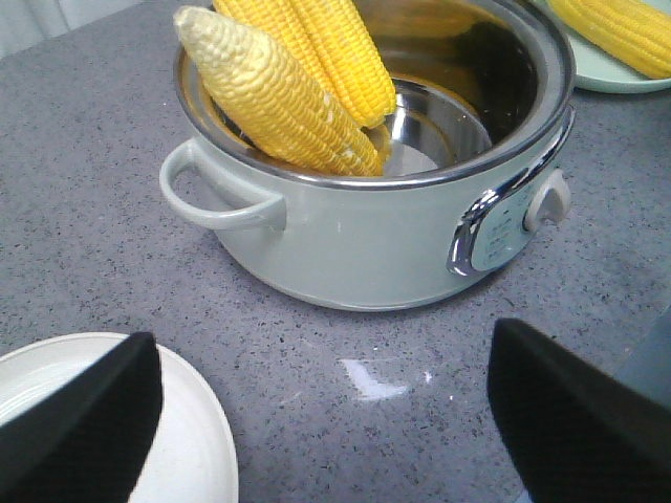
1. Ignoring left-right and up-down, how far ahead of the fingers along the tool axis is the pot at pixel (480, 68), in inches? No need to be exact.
Around 11 in
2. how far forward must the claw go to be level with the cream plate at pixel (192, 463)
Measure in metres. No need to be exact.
Around 0.12 m
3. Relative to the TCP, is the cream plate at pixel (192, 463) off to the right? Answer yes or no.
No
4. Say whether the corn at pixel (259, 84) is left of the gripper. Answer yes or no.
Yes
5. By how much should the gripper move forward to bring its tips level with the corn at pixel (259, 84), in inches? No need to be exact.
Around 5 in
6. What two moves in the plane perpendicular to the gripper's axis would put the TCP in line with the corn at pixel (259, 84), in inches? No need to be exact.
1 in to the left and 2 in up
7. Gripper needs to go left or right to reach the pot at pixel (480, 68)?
Right
